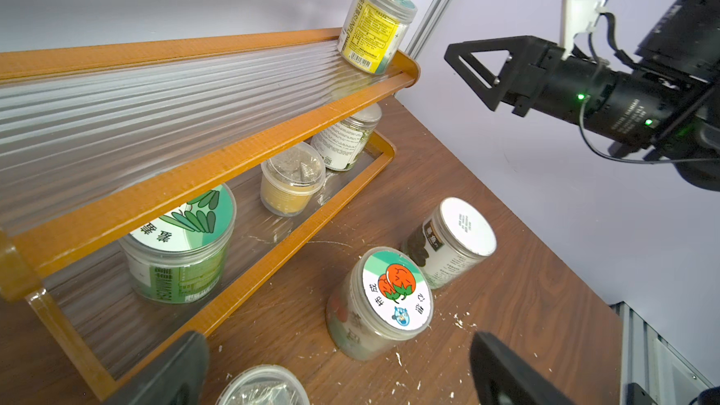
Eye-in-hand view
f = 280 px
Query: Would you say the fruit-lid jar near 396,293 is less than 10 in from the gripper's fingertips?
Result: Yes.
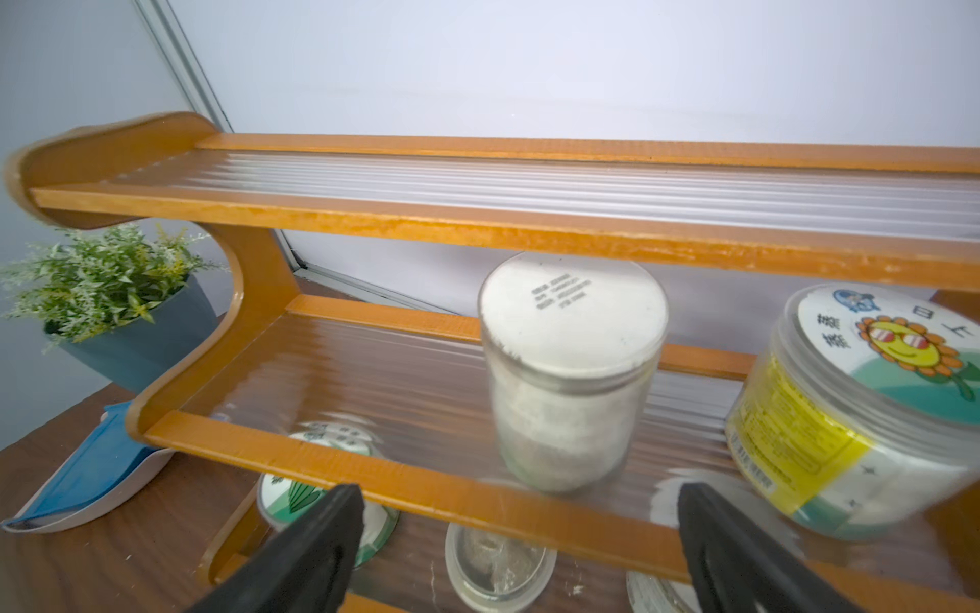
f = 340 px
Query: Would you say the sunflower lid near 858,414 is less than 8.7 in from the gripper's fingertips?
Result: Yes.
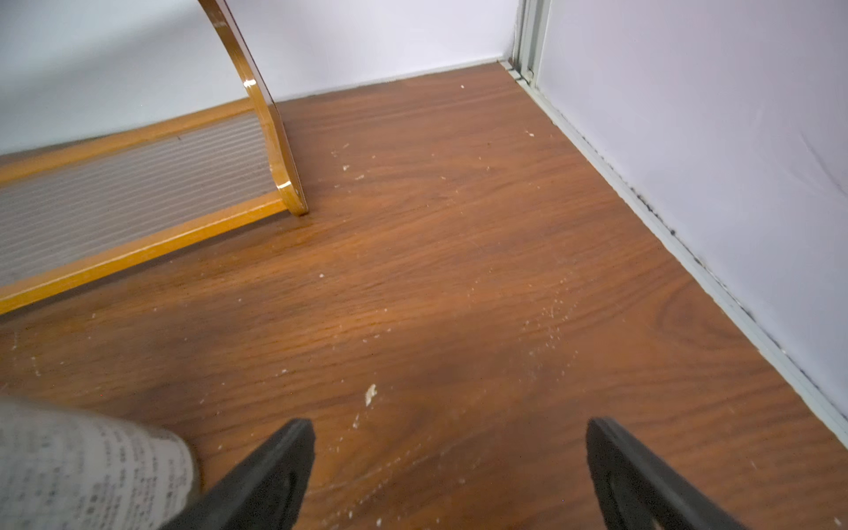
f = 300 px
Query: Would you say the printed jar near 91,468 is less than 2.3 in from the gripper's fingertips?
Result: No.
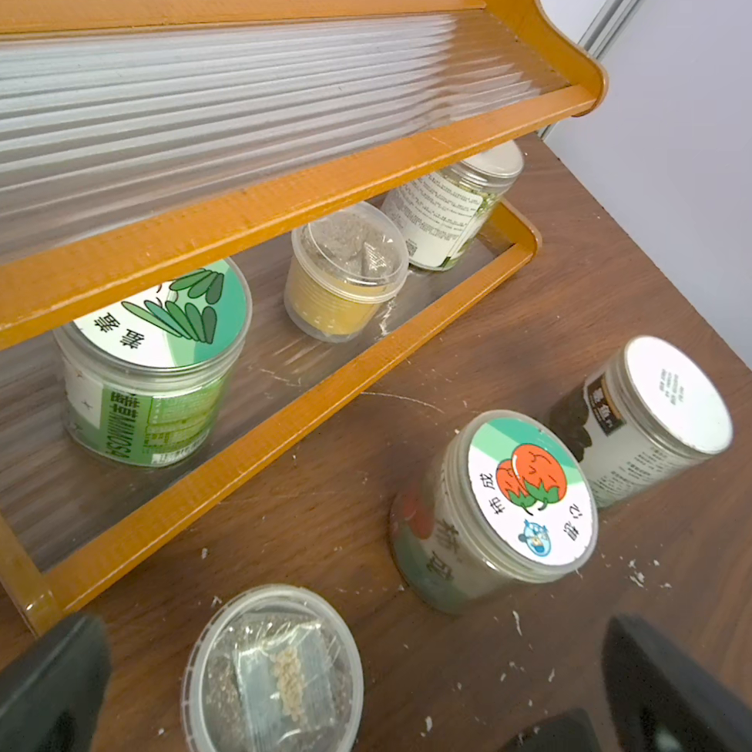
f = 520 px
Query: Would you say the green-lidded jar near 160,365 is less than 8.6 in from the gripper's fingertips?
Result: Yes.
